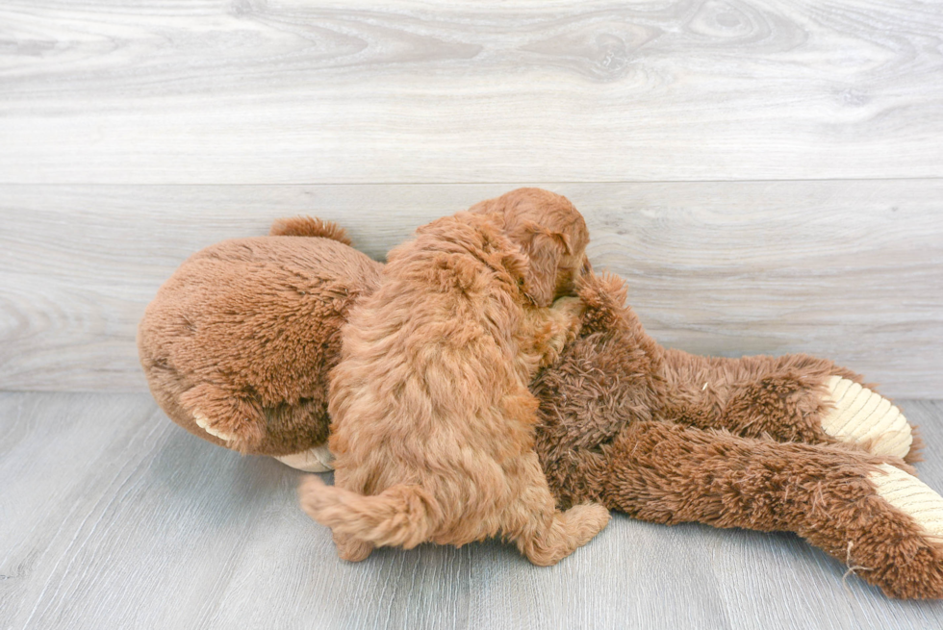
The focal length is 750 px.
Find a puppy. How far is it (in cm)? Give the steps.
Pixel: (455, 388)
Edge pixels: (409, 546), (516, 191)
Size in pixels = sqrt((516 - 409)**2 + (546 - 191)**2) = 371 px
Physical size ~ 29.0 cm
Distance from the camera = focal length * physical size / size in pixels = 750 * 29.0 / 371 = 58.6 cm
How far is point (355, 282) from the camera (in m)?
0.68
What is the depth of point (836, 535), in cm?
62.2
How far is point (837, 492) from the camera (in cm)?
62.6
